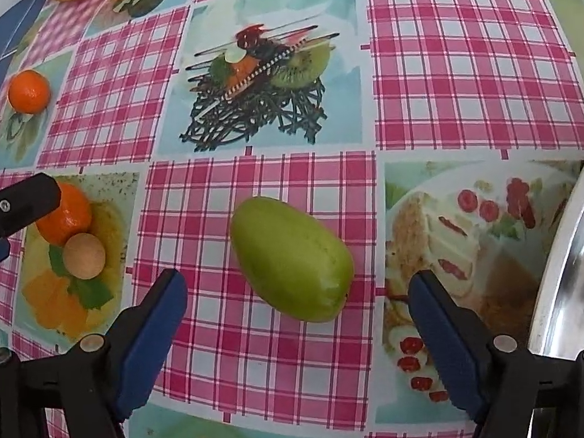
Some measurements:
The green oval fruit at x=291, y=257 — how wide is it in reality? -> 5.0 cm
What's the distance from my viewpoint to the green oval fruit at x=291, y=257? -> 11.3 cm
Say the depth of the metal tray at x=568, y=247. -> 8.9 cm
